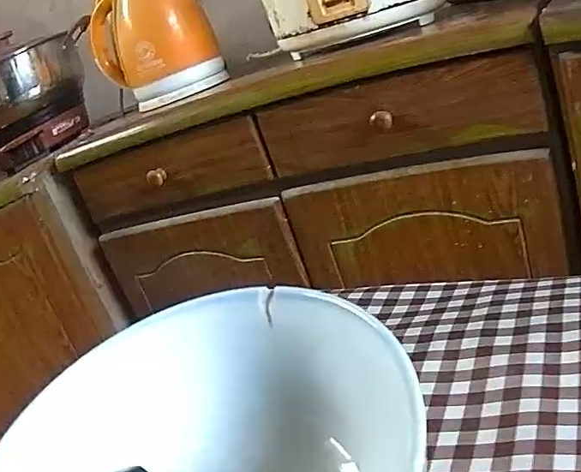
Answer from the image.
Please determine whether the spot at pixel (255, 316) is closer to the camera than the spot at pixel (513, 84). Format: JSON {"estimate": true}
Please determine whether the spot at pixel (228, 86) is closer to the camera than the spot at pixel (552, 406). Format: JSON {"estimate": false}
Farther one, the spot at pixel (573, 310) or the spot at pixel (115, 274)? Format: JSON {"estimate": "spot at pixel (115, 274)"}
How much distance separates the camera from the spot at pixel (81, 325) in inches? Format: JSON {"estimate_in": 43.2}
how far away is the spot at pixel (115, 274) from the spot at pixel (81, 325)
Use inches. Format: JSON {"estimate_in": 4.4}
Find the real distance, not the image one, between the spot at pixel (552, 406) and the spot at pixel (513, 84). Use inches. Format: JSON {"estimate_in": 15.3}
